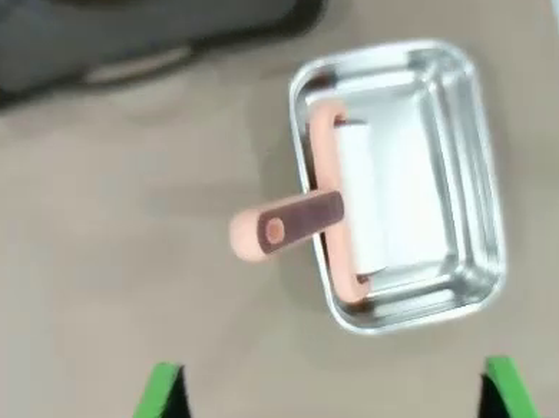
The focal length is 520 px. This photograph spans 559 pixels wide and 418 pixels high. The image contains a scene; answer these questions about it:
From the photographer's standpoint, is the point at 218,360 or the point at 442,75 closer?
the point at 442,75

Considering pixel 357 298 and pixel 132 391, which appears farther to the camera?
pixel 132 391

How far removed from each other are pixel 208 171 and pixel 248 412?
0.19 m

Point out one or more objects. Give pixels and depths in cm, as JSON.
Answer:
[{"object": "steel pan", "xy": [463, 186], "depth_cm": 37.1}]

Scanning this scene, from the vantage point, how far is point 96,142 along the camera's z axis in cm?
37.8

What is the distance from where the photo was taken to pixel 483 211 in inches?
13.73

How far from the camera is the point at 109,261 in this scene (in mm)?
384

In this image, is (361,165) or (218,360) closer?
(361,165)

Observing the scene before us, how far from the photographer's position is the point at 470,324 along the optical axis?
395 millimetres

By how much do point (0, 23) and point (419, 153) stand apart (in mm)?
355

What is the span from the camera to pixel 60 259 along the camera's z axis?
1.257 ft

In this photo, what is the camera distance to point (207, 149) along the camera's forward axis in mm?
381

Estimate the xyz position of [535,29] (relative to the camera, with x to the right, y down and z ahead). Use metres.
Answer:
(0.209, -0.152, 0.379)

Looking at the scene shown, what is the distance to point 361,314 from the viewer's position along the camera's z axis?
35.1cm

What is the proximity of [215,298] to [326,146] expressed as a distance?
0.15m

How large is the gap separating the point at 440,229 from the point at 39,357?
0.34 meters

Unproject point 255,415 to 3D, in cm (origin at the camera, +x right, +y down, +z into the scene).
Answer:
(-2.1, 16.5, 39.5)

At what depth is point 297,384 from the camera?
0.39m
